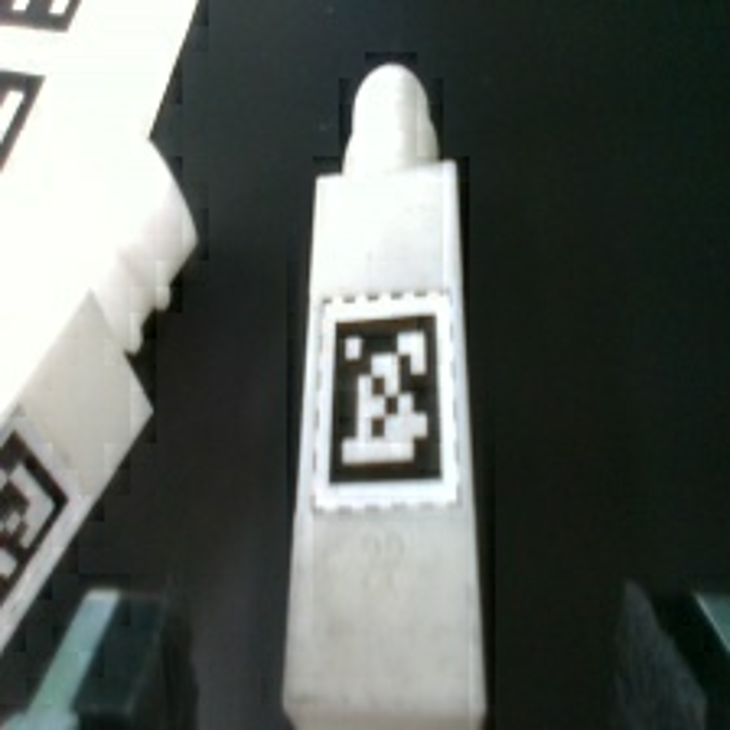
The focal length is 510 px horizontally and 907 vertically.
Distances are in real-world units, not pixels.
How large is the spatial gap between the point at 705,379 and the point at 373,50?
0.11 m

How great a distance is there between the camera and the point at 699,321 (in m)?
0.13

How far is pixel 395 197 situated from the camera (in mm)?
109

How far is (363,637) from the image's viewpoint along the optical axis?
0.08m

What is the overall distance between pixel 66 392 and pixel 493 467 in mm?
97

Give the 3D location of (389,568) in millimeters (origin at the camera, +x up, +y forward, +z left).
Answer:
(-19, 82, -3)

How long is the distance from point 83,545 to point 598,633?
0.12 m

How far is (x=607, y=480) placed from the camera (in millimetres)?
116

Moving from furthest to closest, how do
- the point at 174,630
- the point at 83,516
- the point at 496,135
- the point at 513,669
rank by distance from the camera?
the point at 496,135 > the point at 83,516 > the point at 513,669 > the point at 174,630

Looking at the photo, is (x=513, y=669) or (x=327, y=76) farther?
(x=327, y=76)

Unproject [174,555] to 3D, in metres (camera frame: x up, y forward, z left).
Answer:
(-0.026, 0.123, 0.046)

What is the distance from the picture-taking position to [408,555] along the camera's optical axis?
83 millimetres

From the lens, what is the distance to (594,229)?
139 millimetres

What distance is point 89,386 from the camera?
11.9 centimetres

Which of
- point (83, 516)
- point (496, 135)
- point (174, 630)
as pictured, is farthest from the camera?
point (496, 135)

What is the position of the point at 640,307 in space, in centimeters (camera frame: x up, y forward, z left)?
(0.7, 13.0, -6.8)

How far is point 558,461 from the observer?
0.12 meters

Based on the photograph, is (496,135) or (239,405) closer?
(239,405)

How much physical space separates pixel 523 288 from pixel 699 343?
0.04 meters

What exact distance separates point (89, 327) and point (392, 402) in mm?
71

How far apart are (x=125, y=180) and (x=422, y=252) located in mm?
78

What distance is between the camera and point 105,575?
0.402 feet

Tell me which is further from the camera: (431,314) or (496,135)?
(496,135)
